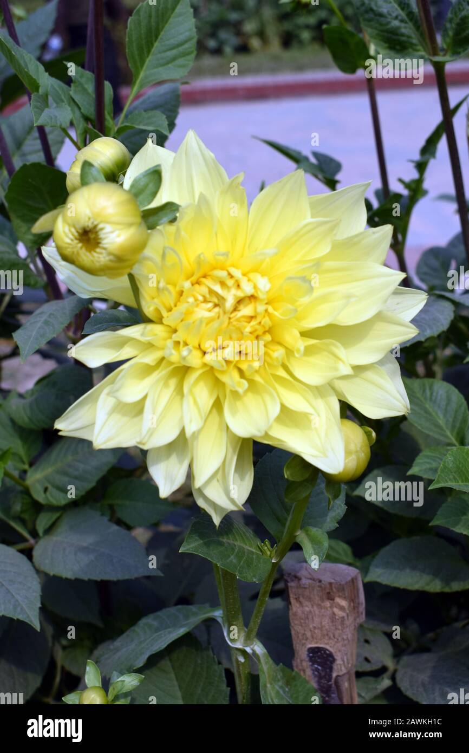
### Judging from the image, how far is the wooden stake near [325, 625] from the yellow dahlia flower near [248, 330] in cm? A rough figure will do. Answer in JSON.
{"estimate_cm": 22}

### More than 30 cm wide: is that true of the yellow dahlia flower near [248, 330]? Answer in JSON.
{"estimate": false}

### check: width of the dahlia petal near [368, 337] < 4 cm? Answer in JSON.
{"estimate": true}

### how wide the flower center near [221, 316] is in cm? A rough figure will do. Answer in JSON.
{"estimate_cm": 5}

